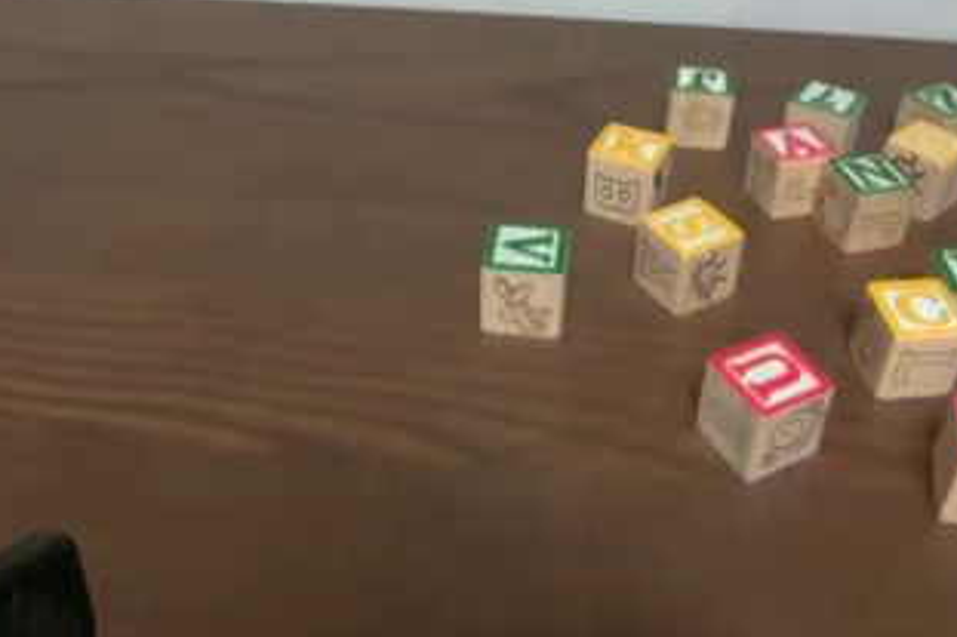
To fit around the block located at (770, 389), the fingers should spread 0.046 metres.
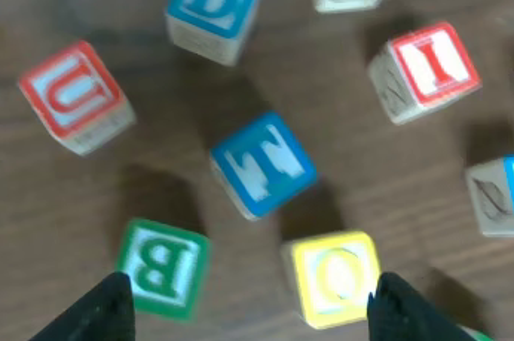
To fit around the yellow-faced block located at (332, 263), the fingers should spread 0.031 metres.
